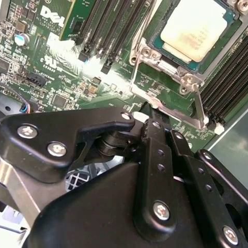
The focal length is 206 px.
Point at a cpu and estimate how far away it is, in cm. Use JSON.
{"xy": [195, 31], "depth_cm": 16.4}
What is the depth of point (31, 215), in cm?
6.1
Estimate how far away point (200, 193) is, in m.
0.079
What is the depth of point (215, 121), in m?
0.203
